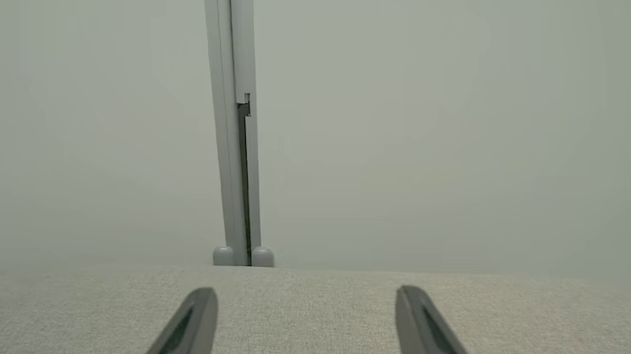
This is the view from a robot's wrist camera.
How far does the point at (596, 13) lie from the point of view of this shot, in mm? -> about 697 mm
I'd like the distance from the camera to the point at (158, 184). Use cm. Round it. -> about 77 cm
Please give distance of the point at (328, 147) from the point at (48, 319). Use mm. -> about 507 mm
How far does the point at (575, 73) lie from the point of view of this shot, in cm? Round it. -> about 72 cm
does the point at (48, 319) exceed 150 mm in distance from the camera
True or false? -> true
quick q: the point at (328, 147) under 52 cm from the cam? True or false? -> false
